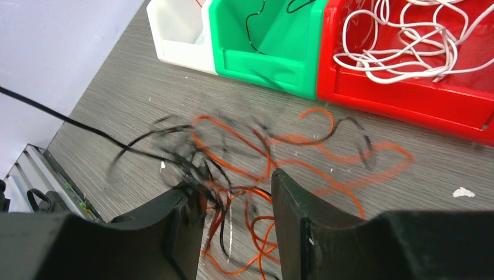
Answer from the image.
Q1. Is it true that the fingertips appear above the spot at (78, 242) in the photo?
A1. yes

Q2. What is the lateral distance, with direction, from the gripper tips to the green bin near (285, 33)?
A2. 5.1 cm right

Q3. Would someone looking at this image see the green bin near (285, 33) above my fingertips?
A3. yes

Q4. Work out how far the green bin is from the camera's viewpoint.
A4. 28.6 cm

